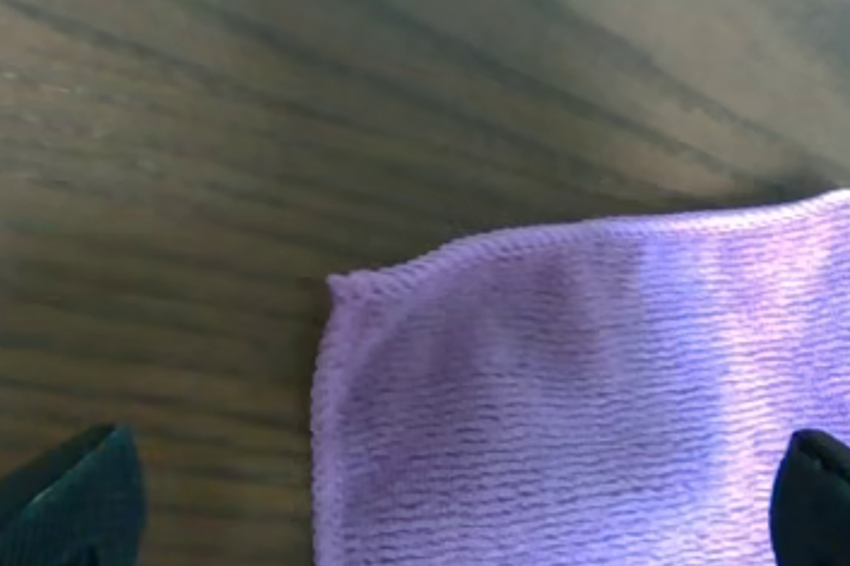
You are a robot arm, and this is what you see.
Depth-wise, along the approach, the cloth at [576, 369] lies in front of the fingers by 5.6 centimetres.
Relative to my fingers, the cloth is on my right.
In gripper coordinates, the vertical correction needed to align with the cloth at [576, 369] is 3.0 centimetres down.
